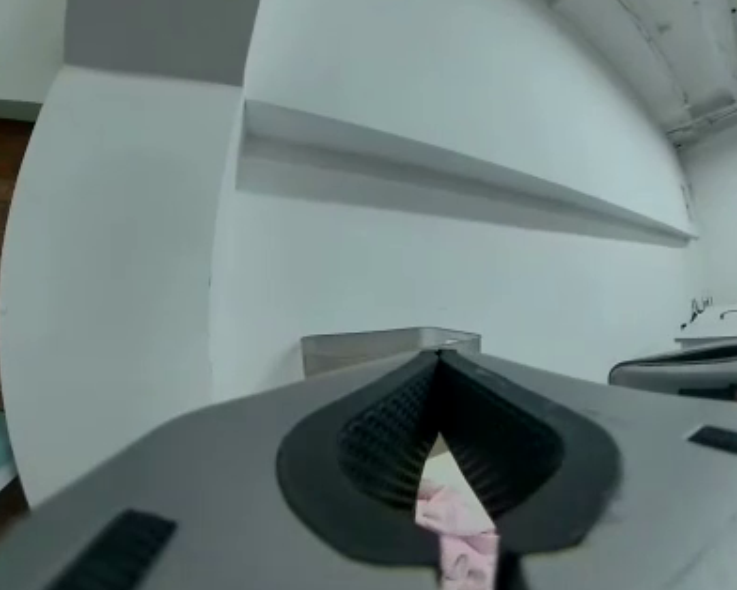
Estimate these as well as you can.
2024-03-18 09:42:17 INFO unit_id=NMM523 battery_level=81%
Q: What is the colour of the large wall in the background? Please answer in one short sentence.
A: The wall is white.
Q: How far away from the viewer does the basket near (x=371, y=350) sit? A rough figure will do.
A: That's 29 in.
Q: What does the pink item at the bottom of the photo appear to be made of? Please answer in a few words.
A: Soft fabric.
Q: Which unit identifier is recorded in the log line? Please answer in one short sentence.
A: The recorded unit identifier is NMM523.
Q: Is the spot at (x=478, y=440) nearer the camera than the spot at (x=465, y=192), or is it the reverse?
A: The spot at (x=478, y=440) is closest.
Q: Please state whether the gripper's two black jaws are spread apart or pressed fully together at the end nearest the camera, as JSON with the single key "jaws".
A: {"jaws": "spread apart"}
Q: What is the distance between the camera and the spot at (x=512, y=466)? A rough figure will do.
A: Its depth is about 3 in.
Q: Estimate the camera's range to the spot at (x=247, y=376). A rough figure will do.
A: Depth: 25 in.
